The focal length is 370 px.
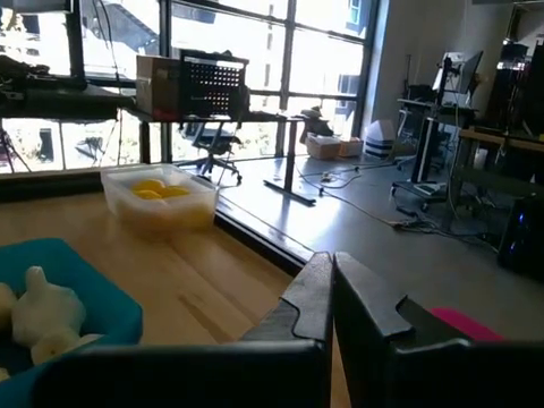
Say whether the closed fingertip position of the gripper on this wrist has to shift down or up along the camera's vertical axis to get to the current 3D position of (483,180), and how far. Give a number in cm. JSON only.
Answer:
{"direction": "up", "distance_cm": 20.2}

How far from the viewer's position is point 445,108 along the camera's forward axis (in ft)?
10.50

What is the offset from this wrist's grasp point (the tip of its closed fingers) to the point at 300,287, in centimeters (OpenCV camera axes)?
(-1.4, -0.1, -2.9)

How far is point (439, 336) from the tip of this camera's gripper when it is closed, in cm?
5.1

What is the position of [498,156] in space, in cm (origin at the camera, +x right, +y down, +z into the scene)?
(180.5, -37.6, 277.6)

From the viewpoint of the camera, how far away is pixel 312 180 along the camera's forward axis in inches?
160.60

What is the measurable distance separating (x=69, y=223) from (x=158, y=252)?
6.54 inches

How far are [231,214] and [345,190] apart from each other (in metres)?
3.38

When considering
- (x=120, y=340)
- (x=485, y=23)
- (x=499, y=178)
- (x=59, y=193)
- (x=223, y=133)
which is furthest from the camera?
(x=485, y=23)

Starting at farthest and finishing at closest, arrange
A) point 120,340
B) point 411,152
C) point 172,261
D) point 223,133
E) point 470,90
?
point 411,152, point 223,133, point 470,90, point 172,261, point 120,340

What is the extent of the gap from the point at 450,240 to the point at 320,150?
2.42 m

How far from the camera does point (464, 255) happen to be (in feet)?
8.46

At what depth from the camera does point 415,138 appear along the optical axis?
489.8 cm

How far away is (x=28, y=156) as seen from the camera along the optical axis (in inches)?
115.79

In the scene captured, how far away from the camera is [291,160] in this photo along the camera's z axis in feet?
11.70

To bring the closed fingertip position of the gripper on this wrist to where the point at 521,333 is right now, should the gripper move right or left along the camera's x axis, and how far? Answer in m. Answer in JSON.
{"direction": "right", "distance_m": 1.259}

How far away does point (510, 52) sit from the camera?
12.153 ft

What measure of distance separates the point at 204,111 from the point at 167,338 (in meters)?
2.27

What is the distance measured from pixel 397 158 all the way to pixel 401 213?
2.31m

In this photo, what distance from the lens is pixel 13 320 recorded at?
0.32 metres

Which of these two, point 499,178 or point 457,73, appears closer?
point 499,178

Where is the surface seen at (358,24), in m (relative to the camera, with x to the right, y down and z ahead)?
(1.143, -2.362, 4.730)

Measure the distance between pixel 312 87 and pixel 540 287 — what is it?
341.2 centimetres

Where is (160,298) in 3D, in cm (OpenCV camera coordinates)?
(-12.1, 10.3, 41.1)

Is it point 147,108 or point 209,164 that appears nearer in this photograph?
point 147,108

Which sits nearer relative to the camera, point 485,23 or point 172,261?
point 172,261

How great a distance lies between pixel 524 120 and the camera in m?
2.41
